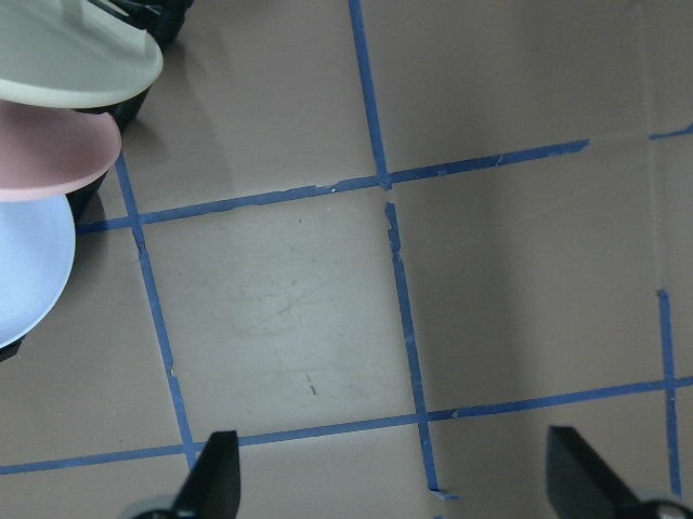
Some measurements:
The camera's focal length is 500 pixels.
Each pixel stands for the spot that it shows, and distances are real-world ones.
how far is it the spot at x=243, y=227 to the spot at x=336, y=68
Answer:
16.8 cm
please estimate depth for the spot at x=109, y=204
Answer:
47.7 cm
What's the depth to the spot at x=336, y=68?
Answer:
44.6 cm
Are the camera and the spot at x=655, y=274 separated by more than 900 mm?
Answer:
no
